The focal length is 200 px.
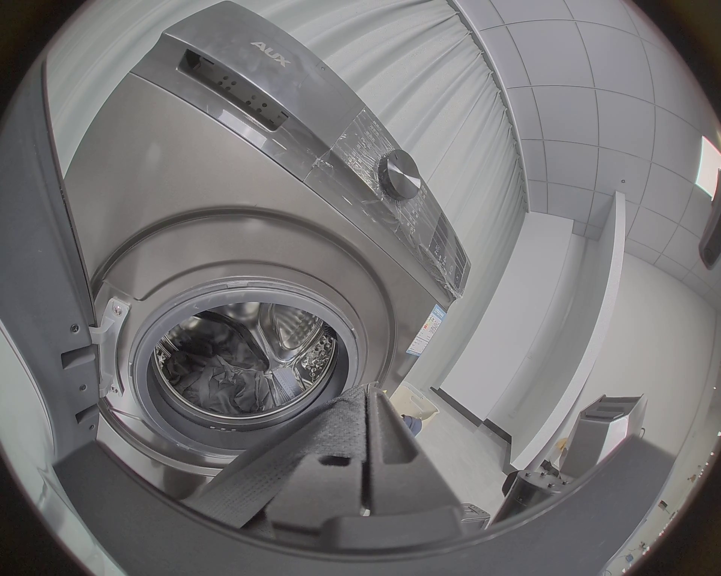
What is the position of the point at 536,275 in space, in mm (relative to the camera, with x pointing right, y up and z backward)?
(2247, 159, -1954)

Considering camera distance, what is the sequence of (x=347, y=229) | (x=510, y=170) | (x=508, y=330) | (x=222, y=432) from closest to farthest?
(x=347, y=229) < (x=222, y=432) < (x=510, y=170) < (x=508, y=330)

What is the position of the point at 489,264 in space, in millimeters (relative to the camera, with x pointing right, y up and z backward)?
(1349, 245, -1807)

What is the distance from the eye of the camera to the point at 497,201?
152.4cm

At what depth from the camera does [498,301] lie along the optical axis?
2159 millimetres

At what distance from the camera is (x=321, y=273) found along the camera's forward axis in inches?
8.67

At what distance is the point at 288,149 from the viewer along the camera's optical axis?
0.14 meters

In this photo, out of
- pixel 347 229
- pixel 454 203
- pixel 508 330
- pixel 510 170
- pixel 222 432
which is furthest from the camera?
pixel 508 330

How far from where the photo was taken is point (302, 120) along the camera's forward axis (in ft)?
0.43

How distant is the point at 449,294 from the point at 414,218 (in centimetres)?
20.0

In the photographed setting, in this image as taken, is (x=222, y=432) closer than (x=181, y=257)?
No

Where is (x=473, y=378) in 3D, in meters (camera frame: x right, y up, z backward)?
(1.368, -1.104, -2.024)

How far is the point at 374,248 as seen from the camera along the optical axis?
231 millimetres

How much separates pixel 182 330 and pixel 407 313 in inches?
22.32

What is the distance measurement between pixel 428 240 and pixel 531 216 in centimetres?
326.2

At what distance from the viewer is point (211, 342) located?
1.553ft

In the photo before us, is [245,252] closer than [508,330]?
Yes

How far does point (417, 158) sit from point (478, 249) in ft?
3.52

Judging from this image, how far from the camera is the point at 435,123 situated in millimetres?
838

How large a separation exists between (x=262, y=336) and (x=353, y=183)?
0.48 metres

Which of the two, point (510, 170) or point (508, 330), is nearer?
point (510, 170)

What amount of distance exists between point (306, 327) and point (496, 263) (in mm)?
2237

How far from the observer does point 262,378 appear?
0.49 metres
